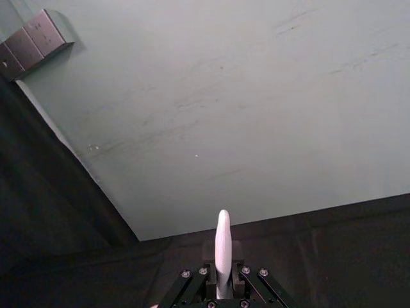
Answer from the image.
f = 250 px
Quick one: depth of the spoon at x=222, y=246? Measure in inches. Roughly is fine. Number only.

6

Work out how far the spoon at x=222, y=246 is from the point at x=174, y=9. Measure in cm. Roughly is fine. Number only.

62

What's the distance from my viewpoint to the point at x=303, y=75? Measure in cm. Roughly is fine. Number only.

61

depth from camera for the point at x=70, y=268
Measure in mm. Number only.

612

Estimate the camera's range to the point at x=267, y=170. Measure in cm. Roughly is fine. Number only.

76

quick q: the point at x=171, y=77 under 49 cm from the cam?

Nope.

